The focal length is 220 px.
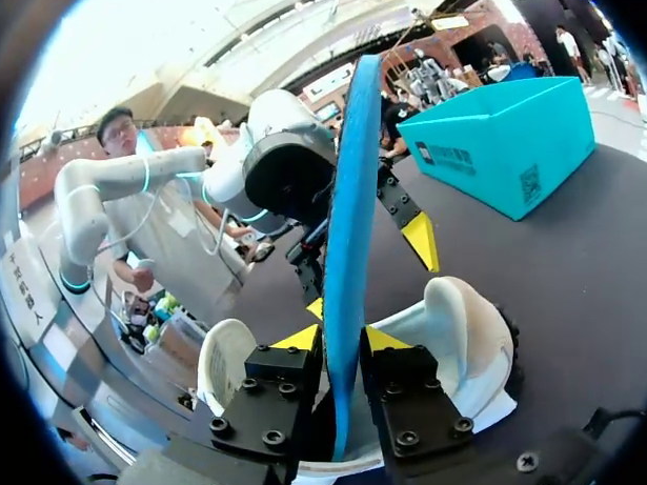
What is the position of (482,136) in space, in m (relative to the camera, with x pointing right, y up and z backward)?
(0.182, 0.126, -0.187)

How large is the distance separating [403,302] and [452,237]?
0.12m

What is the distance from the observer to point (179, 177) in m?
0.54

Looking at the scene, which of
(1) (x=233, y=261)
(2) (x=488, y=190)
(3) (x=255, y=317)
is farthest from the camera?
(1) (x=233, y=261)

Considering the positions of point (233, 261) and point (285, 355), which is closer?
point (285, 355)

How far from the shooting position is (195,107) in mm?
4576

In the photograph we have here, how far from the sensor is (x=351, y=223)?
2.44 inches

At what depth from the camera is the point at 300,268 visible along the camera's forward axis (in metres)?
0.22

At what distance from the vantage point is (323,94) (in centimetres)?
594.2

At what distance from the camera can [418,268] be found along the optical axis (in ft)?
0.91

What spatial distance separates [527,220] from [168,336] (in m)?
2.21

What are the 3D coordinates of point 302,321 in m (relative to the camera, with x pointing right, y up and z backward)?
(-0.036, -0.129, -0.349)

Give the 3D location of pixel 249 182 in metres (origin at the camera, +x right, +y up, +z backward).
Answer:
(-0.060, 0.048, -0.167)

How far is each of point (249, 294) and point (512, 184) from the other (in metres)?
0.65

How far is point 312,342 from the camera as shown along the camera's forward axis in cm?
9.5

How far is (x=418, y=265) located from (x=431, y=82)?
456.9 cm

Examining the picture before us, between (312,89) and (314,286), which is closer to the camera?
(314,286)

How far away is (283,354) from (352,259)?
0.05m

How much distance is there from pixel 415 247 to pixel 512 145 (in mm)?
188

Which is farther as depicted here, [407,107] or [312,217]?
[407,107]

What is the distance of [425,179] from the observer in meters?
0.48

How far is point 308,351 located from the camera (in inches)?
3.35

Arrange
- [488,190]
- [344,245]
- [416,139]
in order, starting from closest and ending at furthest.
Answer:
[344,245], [488,190], [416,139]
